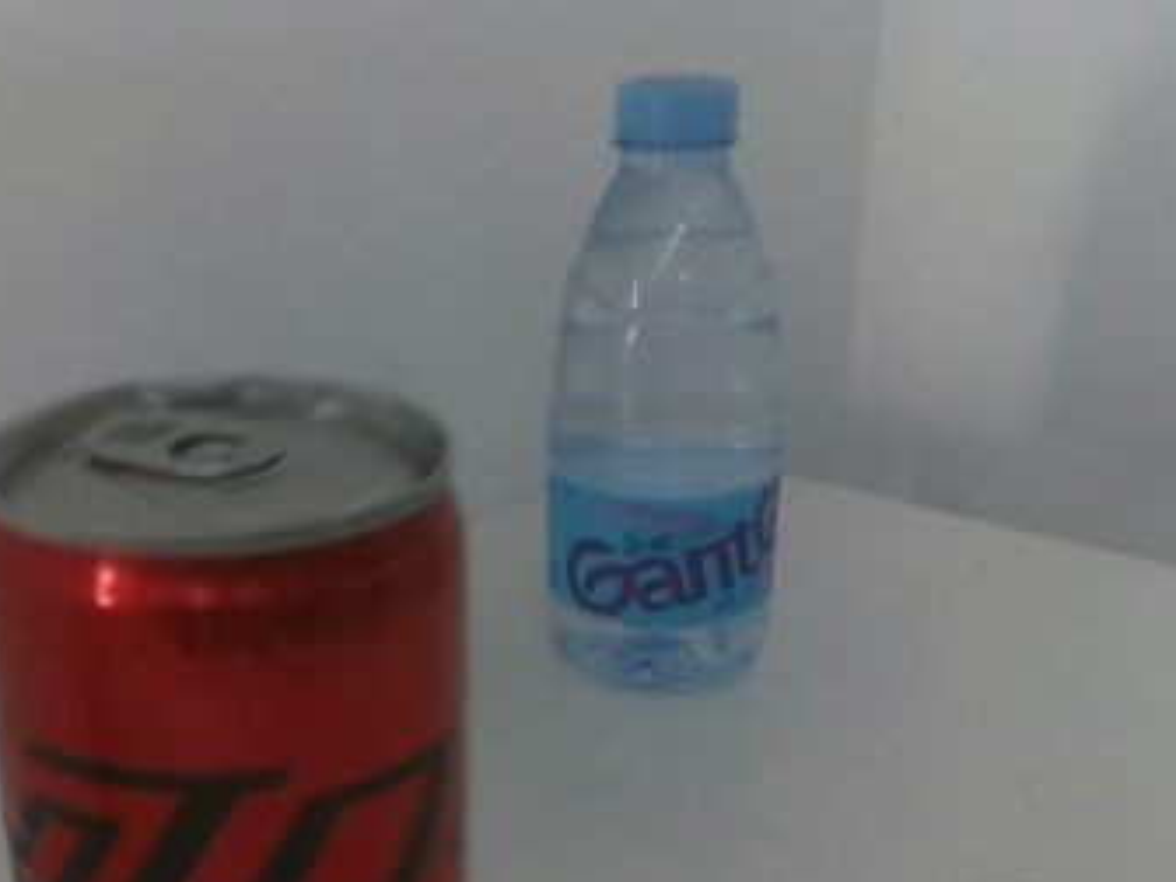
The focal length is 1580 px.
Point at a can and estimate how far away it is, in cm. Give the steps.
Pixel: (225, 841)
Opposite edges: (5, 819), (460, 819)
Apparent size = 460 - 5 = 455 px
Real size: about 5.6 cm
Distance from the camera = focal length * real size / apparent size = 1580 * 5.6 / 455 = 19.4 cm
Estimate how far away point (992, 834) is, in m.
0.376
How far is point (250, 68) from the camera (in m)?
0.462
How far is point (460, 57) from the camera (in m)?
0.518
